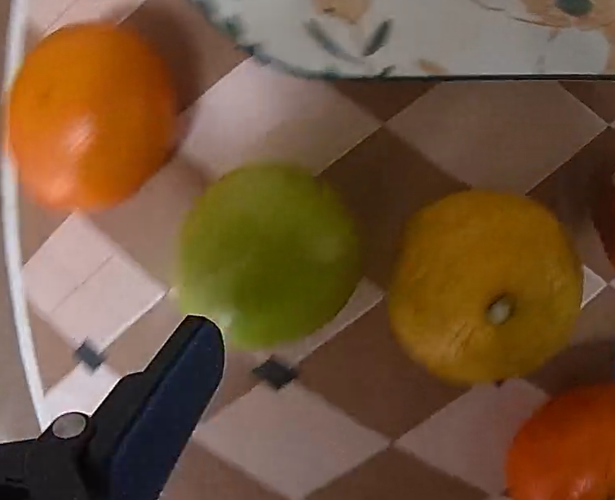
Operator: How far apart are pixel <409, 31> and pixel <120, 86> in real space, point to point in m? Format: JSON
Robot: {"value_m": 0.091}
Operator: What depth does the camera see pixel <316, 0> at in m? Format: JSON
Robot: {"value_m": 0.150}
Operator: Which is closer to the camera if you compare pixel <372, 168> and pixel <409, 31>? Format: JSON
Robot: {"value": "pixel <409, 31>"}
